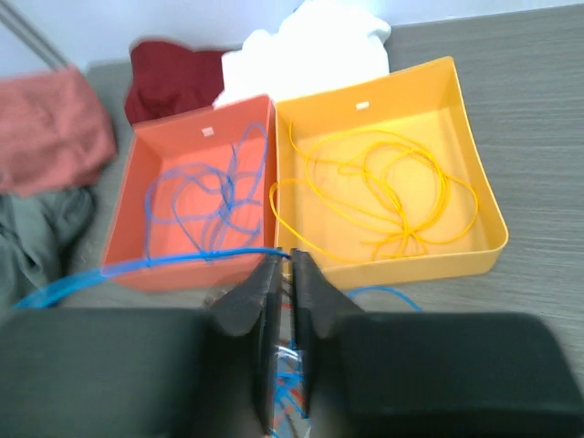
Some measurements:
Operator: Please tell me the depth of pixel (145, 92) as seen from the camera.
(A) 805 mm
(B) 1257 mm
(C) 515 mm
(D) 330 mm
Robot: (C)
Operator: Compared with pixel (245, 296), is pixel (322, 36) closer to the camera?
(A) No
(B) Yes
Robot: (A)
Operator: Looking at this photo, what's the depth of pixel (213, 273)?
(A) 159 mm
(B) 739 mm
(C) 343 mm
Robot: (C)
